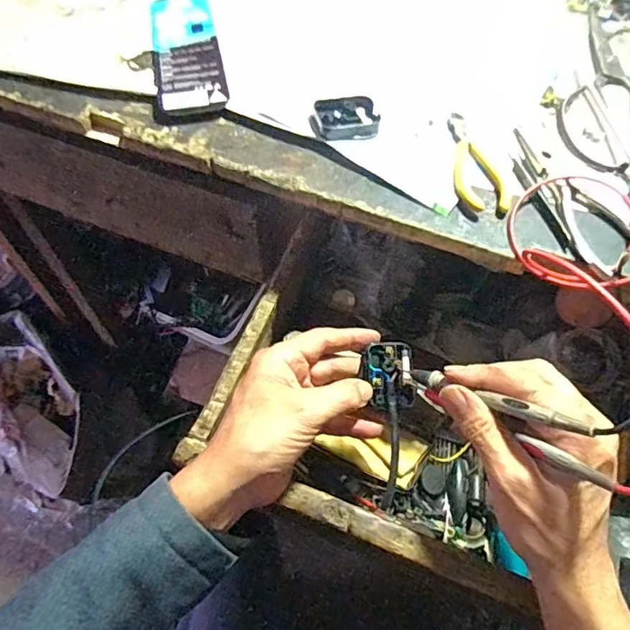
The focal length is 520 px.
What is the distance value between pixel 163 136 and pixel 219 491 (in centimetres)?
27.7

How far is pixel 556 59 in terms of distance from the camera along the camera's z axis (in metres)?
0.462

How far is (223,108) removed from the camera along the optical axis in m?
0.421

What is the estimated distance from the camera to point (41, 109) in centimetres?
42.2

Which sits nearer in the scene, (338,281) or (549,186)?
(549,186)

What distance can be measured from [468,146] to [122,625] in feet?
1.326

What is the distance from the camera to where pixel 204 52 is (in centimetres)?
45.8

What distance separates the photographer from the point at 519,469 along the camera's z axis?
0.945ft

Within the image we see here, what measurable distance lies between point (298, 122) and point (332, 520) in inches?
11.89

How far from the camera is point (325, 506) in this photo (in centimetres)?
36.1

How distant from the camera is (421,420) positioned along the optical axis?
0.461 metres

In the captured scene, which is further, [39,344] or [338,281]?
[39,344]

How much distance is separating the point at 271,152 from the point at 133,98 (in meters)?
0.133

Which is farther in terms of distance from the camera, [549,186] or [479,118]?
[479,118]

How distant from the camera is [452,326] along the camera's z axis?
509 mm

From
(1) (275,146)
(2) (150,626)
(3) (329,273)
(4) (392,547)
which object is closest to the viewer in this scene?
(2) (150,626)

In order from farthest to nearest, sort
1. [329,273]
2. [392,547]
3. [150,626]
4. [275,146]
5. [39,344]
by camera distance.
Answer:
[39,344], [329,273], [275,146], [392,547], [150,626]

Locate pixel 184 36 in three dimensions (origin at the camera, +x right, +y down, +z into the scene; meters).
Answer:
(-0.119, -0.253, 0.472)

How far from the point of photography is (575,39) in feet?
1.545

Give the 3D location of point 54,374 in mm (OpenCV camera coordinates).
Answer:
(-513, 118, 1021)

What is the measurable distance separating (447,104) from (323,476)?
1.101 ft

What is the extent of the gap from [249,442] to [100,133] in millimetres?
295

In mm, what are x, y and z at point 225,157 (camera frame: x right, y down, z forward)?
(-69, -122, 401)
